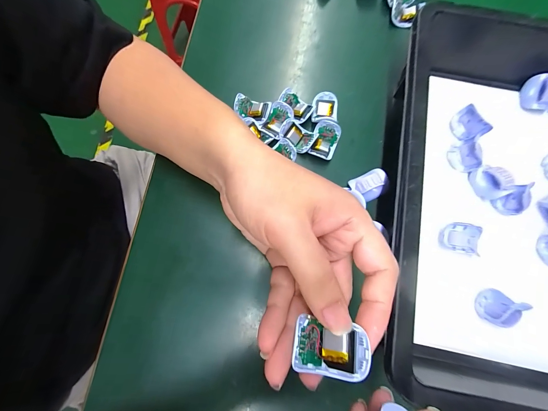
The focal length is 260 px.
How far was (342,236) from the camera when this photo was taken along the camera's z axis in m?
0.162

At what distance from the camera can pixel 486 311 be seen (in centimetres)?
25.0

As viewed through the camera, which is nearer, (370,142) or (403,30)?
(370,142)

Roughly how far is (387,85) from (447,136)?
9.4cm

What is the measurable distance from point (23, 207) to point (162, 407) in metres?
0.275

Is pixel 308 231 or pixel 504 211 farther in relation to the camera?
pixel 504 211

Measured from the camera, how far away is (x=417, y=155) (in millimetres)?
219

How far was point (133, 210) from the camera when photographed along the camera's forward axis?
0.408 metres

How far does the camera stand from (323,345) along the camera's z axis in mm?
150

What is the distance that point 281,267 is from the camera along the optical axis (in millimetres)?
183

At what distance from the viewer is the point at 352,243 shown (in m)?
0.161

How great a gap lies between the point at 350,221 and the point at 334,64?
0.261 meters

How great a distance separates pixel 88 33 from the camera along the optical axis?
0.224 meters

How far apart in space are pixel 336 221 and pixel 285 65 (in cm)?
26.1

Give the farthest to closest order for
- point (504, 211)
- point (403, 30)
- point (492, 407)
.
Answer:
point (403, 30), point (504, 211), point (492, 407)

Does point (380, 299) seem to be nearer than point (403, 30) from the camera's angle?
Yes

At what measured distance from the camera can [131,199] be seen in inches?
16.68

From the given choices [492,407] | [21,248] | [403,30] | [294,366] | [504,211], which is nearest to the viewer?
[294,366]

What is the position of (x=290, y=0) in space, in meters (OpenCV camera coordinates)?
(0.024, -0.295, 0.369)

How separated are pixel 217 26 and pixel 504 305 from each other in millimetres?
486

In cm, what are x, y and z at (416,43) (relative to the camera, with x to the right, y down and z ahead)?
(13.7, -15.6, 24.7)

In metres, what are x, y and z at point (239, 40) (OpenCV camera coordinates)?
(-0.050, -0.236, 0.366)

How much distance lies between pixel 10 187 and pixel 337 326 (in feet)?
1.246
